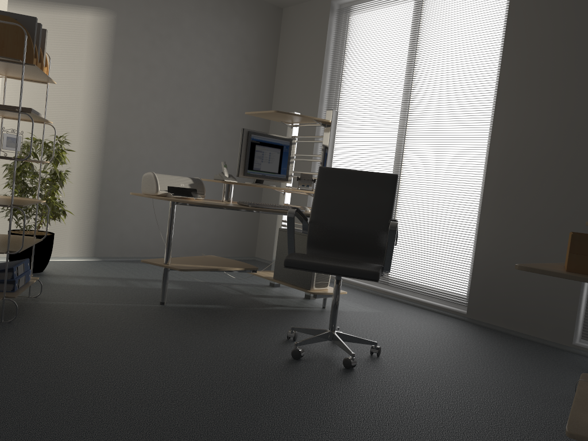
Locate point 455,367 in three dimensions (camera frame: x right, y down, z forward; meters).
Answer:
(0.90, 0.82, 2.85)

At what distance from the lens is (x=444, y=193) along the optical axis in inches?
172

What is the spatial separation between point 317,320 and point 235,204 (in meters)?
1.01

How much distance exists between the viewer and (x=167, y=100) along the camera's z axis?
17.0 ft

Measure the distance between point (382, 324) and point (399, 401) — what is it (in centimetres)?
140

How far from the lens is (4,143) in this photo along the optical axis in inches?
112

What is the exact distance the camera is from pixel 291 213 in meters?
2.72

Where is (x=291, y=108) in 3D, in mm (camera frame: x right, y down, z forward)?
(-29, -1280, 5806)

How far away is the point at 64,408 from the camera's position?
1.84 m

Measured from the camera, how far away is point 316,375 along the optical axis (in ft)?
8.12

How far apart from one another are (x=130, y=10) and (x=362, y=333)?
12.1 ft

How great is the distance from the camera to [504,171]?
3.92 meters

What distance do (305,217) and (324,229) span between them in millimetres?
154

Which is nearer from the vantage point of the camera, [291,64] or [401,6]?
[401,6]

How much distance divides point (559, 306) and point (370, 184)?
171 centimetres

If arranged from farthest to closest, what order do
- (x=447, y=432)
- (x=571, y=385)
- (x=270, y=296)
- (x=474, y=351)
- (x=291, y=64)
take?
(x=291, y=64) > (x=270, y=296) > (x=474, y=351) > (x=571, y=385) > (x=447, y=432)

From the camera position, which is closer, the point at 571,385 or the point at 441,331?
the point at 571,385

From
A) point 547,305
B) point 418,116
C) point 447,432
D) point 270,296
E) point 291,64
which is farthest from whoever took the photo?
point 291,64

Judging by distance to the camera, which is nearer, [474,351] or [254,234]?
[474,351]

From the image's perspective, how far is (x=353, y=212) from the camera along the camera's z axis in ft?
9.88

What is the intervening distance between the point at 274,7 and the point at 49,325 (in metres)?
4.53

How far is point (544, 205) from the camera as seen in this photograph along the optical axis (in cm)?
369

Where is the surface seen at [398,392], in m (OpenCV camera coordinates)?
(0.49, 0.80, 2.38)
